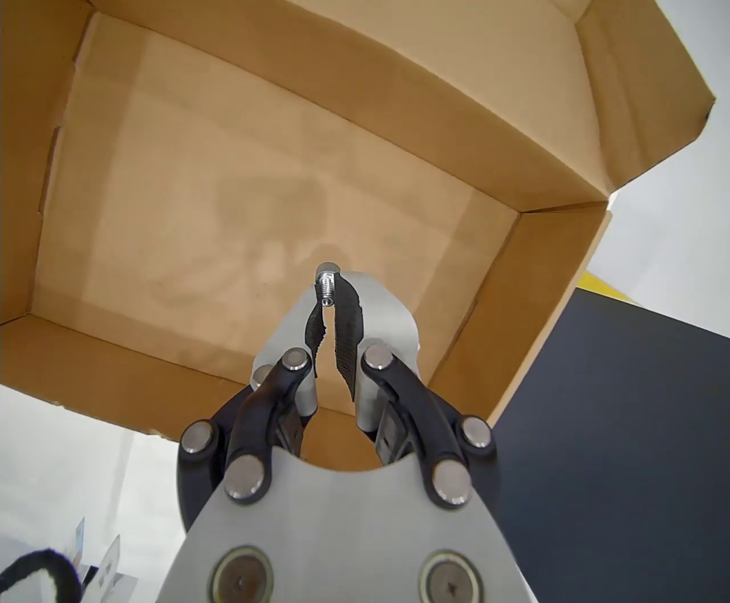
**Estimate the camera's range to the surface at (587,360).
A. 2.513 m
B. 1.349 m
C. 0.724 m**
C.

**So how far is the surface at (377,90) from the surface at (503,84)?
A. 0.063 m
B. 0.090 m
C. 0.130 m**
A.

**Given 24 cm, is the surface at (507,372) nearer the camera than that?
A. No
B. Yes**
B.

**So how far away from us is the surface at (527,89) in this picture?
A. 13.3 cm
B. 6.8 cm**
A.

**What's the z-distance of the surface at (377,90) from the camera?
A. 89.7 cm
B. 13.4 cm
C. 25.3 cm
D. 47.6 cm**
B.

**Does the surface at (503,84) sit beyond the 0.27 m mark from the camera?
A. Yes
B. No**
B.

